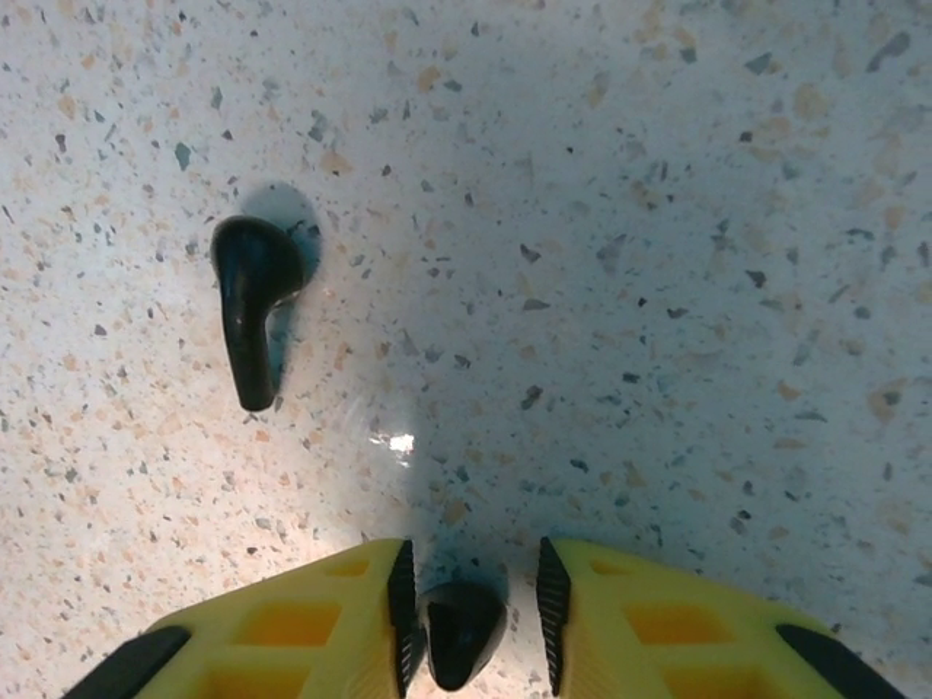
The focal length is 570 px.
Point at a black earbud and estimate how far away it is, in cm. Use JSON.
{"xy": [460, 615], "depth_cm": 9.0}
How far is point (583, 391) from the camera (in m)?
0.086
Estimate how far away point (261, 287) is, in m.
0.088
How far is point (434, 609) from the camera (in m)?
0.091
